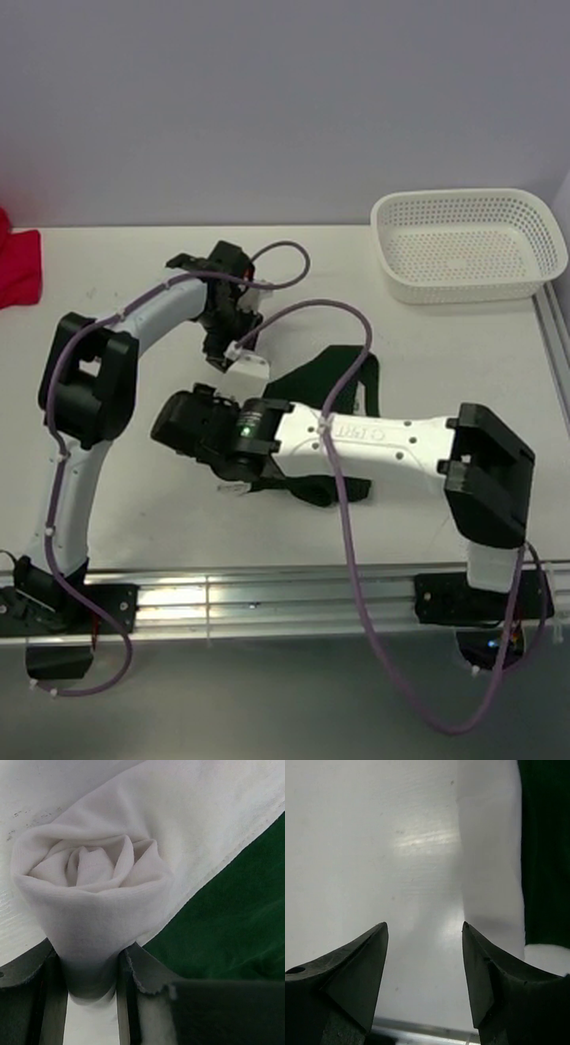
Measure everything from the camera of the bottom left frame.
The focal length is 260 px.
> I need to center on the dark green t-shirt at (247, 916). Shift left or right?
Pretty sure it's right.
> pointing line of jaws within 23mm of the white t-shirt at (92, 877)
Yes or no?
no
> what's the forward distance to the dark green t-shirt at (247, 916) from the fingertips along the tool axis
23mm forward.
